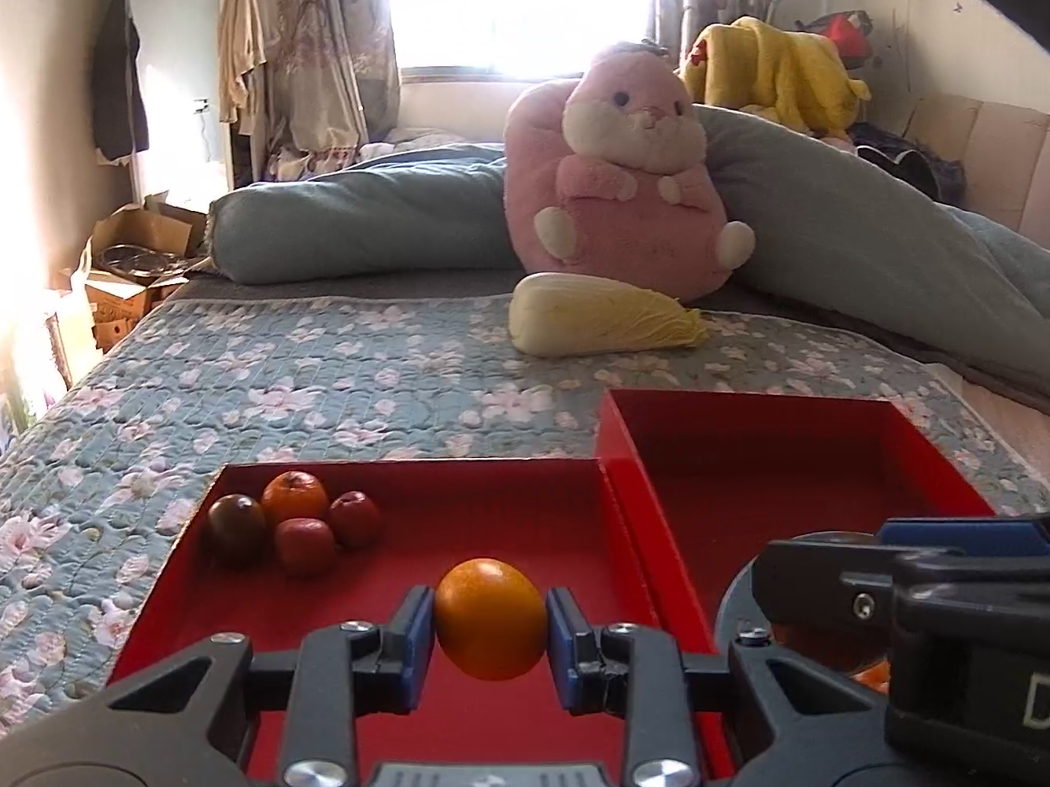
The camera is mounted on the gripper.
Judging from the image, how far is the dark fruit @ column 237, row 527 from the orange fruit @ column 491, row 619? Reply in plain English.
Measured in 3D, the distance from the dark fruit @ column 237, row 527 to the orange fruit @ column 491, row 619 is 0.216 metres.

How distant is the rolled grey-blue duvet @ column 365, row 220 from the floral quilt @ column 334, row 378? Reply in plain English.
Measured point to point, the floral quilt @ column 334, row 378 and the rolled grey-blue duvet @ column 365, row 220 are 0.342 metres apart.

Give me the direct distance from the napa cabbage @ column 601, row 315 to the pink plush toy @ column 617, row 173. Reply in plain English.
The napa cabbage @ column 601, row 315 and the pink plush toy @ column 617, row 173 are 0.232 metres apart.

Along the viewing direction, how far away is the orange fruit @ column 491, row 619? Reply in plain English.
The camera is separated from the orange fruit @ column 491, row 619 by 0.136 metres.

